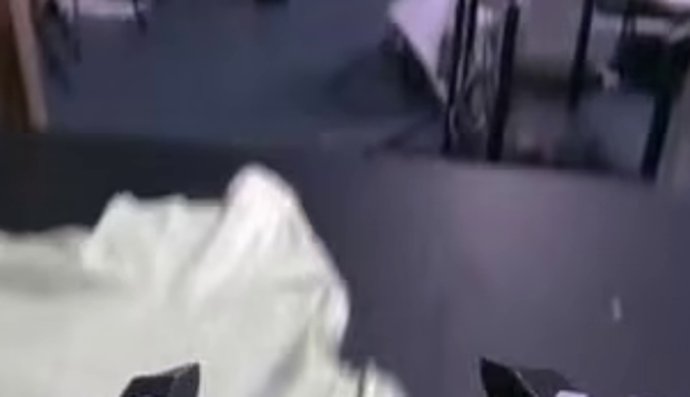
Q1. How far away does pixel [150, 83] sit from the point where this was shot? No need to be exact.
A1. 342 centimeters

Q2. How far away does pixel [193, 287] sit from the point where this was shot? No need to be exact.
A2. 48 centimeters

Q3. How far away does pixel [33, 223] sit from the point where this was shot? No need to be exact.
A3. 56 centimeters

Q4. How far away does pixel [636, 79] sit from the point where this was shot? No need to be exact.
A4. 374 centimeters

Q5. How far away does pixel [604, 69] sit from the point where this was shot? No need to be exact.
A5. 374 centimeters

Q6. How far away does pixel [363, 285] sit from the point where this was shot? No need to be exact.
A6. 51 centimeters

